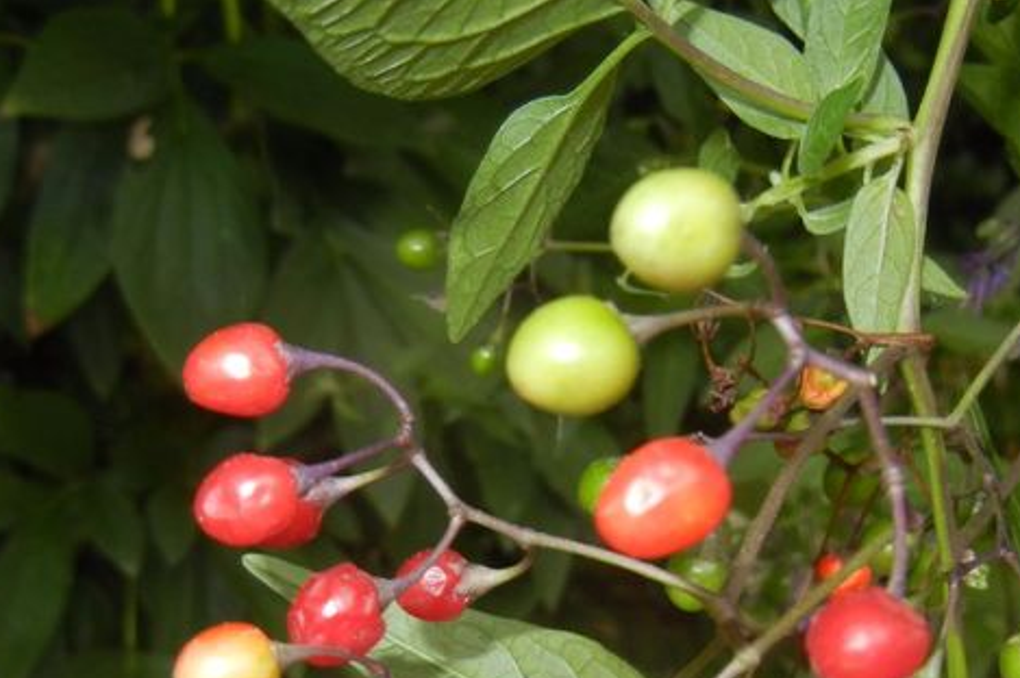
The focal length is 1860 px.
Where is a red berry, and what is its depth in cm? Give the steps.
Position in the image: (662, 498)
Opposite edges: (601, 535), (720, 466)
Size in the image = sqrt((720 - 601)^2 + (535 - 466)^2) = 138 px
Real size ≈ 1.1 cm
Distance from the camera = focal length * real size / size in the image = 1860 * 1.1 / 138 = 14.8 cm
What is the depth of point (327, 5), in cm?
14.3
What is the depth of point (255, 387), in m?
0.171
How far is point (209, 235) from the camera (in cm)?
28.5
